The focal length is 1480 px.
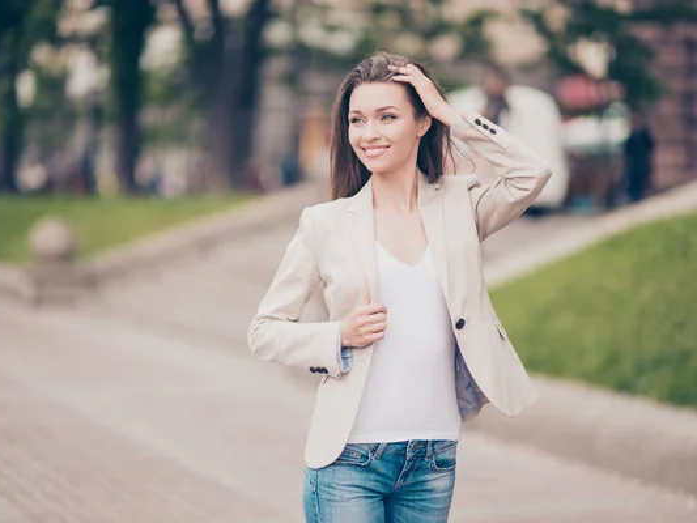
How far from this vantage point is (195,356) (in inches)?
560

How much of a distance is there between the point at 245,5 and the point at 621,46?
37.4ft

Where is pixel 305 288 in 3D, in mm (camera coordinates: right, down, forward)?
(-111, 69, 3816)

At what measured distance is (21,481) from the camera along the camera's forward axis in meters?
7.85

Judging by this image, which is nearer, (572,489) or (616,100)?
(572,489)

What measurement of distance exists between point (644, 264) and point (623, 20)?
558 inches

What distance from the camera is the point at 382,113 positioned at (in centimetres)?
383

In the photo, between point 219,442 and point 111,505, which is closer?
point 111,505

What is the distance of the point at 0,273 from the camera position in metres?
21.2

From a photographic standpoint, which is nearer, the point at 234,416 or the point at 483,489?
the point at 483,489

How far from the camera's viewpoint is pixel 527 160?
392 centimetres

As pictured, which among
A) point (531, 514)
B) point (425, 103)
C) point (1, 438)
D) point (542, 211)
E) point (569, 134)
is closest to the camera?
point (425, 103)

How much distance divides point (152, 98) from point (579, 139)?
17.9 metres

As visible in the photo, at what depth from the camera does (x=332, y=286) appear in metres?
3.77

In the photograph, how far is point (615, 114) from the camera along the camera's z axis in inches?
1050

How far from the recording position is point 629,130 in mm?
23491

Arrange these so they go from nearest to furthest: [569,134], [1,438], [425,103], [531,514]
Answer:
[425,103] → [531,514] → [1,438] → [569,134]

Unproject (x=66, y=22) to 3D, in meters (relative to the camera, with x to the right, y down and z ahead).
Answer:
(-5.78, -4.88, 30.19)

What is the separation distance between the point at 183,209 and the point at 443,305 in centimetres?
2145

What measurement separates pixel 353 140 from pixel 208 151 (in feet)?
93.3

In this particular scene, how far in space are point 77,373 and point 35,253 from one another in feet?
25.9

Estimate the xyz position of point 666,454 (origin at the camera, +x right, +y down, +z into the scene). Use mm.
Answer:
(1652, 1003, 7702)

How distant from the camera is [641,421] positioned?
26.1 feet
